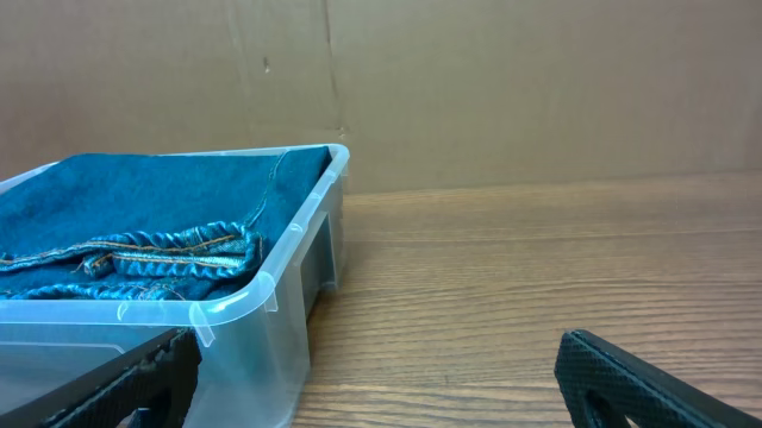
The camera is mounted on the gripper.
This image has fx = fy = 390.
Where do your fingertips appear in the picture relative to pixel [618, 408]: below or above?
Above.
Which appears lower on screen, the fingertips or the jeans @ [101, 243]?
The fingertips.
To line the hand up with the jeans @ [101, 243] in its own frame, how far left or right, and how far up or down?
19.5 cm to the left, 6.0 cm down.
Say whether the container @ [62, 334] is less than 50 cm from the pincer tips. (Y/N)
Y.
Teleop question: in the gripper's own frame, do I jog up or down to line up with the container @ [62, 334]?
Down.
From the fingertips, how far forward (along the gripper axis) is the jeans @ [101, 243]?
About 16.3 cm.
